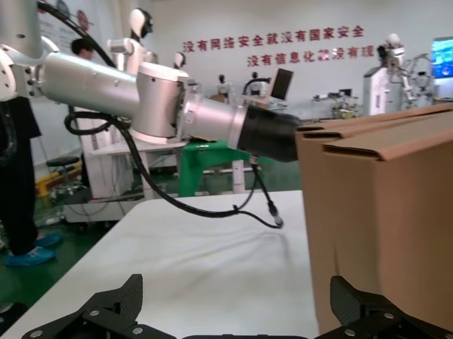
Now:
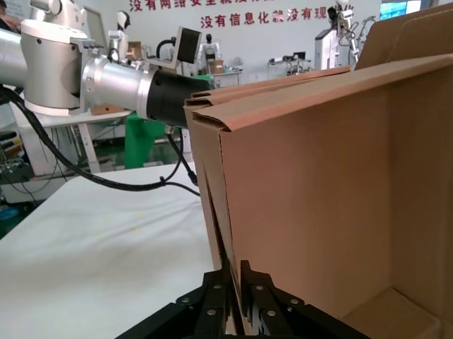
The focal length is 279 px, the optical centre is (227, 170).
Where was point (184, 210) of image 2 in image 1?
[254, 239]
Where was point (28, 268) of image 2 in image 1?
[114, 283]
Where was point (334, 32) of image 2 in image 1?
[384, 69]
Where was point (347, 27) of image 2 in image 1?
[399, 64]
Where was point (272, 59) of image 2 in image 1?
[317, 96]
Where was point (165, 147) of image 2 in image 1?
[208, 178]
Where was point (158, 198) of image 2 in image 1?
[226, 225]
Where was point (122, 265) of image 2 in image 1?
[202, 288]
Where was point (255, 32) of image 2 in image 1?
[300, 70]
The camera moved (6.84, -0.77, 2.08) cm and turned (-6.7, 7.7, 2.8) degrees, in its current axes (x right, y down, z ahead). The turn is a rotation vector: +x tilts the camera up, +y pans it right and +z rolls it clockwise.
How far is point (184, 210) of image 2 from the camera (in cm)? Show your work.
Same point in image 1: (254, 239)
Lens distortion: small
Without the rotation = (254, 239) rotated by (6.7, -7.7, -2.8) degrees = (219, 204)
Shift in x = 219 − 184 = 35 px
Pixels from centre = 219 − 227 = -8 px
Depth = (focal length × move right − pixels from centre × move ahead) / shift = (279 × 6.84 − (-8) × 2.08) / 35 = (1908.36 − (-16.64)) / 35 = 1925 / 35 = 55.0 cm
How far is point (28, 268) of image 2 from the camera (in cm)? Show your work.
Same point in image 1: (114, 283)
Lens distortion: small
Without the rotation = (114, 283) rotated by (6.7, -7.7, -2.8) degrees = (79, 259)
Shift in x = 79 − 28 = 51 px
Pixels from centre = 79 − 227 = -148 px
Depth = (focal length × move right − pixels from centre × move ahead) / shift = (279 × 6.84 − (-148) × 2.08) / 51 = (1908.36 − (-307.84)) / 51 = 2216.2 / 51 = 43.5 cm
